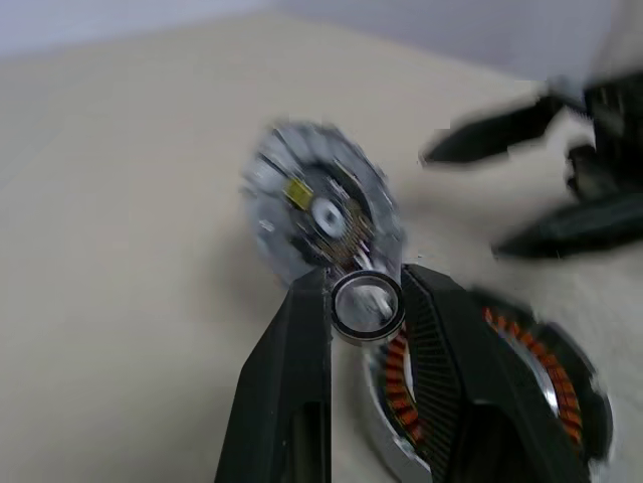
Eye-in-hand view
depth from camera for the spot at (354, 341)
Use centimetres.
around 10.3 centimetres
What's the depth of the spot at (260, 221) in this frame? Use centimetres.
around 15.6 centimetres
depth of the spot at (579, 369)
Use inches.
around 6.3 inches
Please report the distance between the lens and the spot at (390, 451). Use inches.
around 5.7 inches
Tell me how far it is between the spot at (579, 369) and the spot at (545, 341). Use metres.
around 0.016 metres
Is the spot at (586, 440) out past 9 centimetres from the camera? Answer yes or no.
yes
